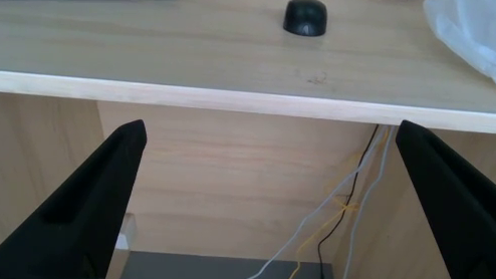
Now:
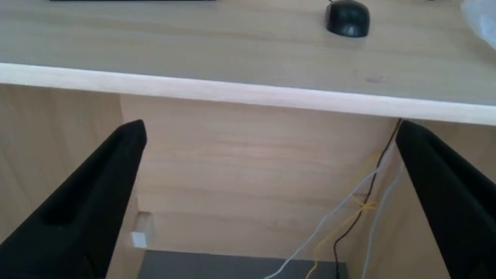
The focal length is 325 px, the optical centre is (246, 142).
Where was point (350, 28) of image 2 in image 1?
[305, 27]
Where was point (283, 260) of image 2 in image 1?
[265, 261]
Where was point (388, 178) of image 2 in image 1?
[368, 179]
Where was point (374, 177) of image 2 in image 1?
[355, 178]
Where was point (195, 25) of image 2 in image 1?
[145, 25]
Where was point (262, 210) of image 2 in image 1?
[244, 211]
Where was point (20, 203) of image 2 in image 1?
out of view
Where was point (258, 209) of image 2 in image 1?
[240, 210]
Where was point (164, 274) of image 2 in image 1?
[147, 275]
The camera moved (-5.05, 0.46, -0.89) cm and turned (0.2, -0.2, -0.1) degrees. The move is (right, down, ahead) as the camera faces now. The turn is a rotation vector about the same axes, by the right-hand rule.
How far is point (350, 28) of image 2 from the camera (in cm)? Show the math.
Same point in image 1: (305, 27)
Lens distortion: small
With the camera's turn undone = (305, 27) rotated by (-0.2, 0.2, 0.1) degrees = (306, 28)
Disparity in x = 306 - 350 = -44 px
Pixels from centre = 306 - 246 = 60 px
Depth = (focal length * move right - pixels from centre * move ahead) / disparity = (325 * (-5.05) - 60 * (-0.89)) / (-44) = (-1641.25 - (-53.4)) / (-44) = -1587.85 / (-44) = 36.1 cm
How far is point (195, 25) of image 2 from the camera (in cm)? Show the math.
Same point in image 1: (145, 25)
Lens distortion: small
With the camera's turn undone = (145, 25) rotated by (-0.2, 0.2, 0.1) degrees = (147, 26)
Disparity in x = 147 - 195 = -48 px
Pixels from centre = 147 - 246 = -99 px
Depth = (focal length * move right - pixels from centre * move ahead) / disparity = (325 * (-5.05) - (-99) * (-0.89)) / (-48) = (-1641.25 - 88.11) / (-48) = -1729.36 / (-48) = 36.0 cm
